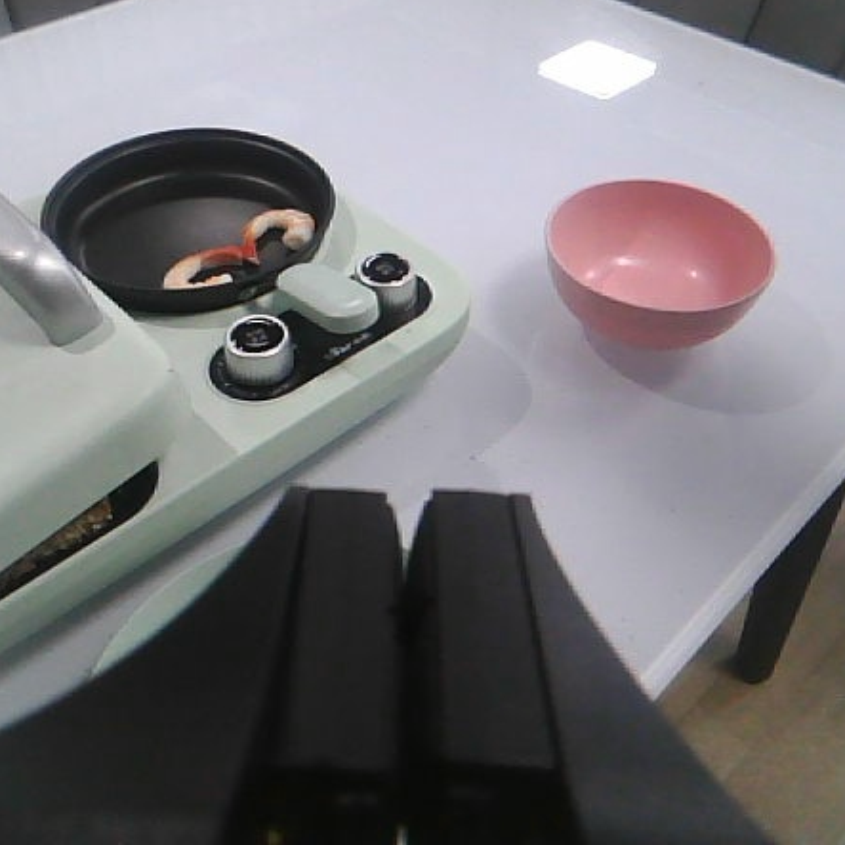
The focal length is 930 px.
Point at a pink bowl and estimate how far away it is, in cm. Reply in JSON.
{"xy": [657, 262], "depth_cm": 61.2}
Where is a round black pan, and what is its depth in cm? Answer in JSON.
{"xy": [161, 197], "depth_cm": 59.5}
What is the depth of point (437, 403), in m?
0.538
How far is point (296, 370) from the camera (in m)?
0.467
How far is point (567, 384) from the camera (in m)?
0.552
